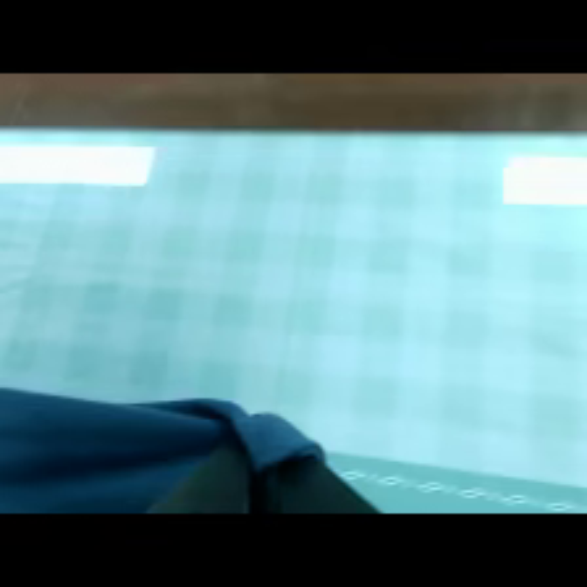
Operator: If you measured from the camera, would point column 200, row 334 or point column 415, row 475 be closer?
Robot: point column 415, row 475
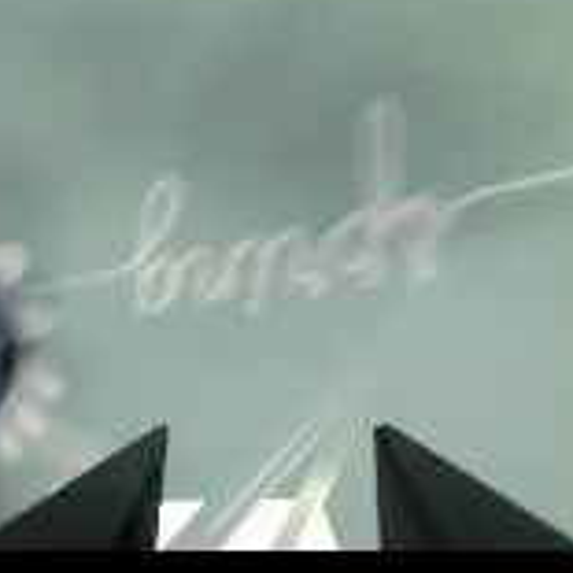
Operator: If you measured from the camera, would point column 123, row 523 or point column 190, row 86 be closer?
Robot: point column 123, row 523
